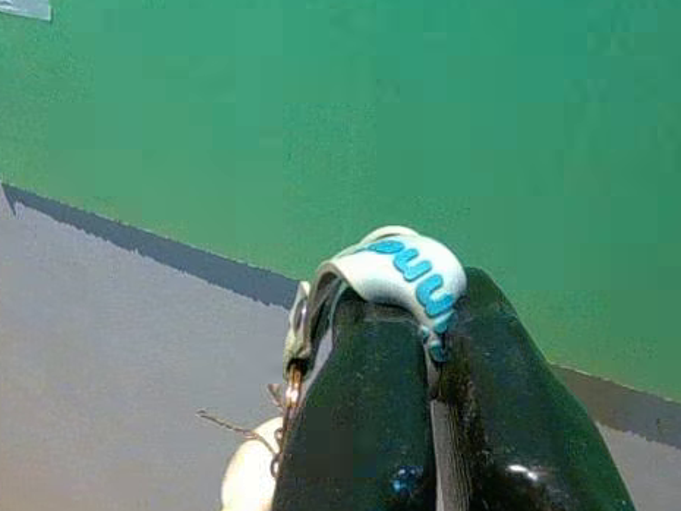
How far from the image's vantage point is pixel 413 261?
0.083m

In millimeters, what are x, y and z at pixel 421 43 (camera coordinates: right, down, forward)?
(28, -75, 209)

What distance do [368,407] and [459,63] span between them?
17.1 centimetres

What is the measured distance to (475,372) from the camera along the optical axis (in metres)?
0.067

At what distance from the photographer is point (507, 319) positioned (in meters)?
0.075

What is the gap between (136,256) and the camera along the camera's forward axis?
377 mm

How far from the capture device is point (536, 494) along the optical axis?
56 mm

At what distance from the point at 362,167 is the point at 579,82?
0.090m

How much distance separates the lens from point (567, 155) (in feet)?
0.682

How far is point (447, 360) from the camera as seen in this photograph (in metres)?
0.075

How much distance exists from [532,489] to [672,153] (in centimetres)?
17.4

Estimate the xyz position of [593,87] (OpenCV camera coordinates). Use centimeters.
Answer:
(8.4, -5.6, 19.3)

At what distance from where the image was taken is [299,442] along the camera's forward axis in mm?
63

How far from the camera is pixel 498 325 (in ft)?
0.240

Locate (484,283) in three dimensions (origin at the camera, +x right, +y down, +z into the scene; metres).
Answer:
(0.021, 0.004, 0.086)

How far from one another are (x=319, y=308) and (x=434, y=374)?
0.020 m
